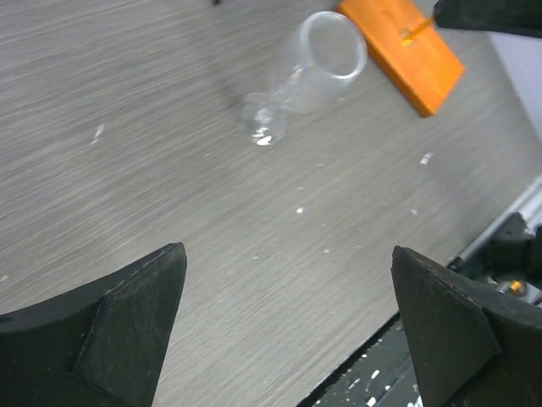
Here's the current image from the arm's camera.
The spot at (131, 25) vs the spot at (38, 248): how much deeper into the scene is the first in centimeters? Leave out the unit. 5.9
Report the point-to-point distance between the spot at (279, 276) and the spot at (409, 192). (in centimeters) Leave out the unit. 23.7
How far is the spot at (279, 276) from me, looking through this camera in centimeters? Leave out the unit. 43.8
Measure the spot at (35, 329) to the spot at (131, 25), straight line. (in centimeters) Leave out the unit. 43.0
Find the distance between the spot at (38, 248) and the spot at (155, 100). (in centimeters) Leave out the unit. 19.0
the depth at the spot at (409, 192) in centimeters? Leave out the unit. 52.6
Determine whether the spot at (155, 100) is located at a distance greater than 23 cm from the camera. yes
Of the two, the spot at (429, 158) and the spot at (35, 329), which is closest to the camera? spot at (35, 329)
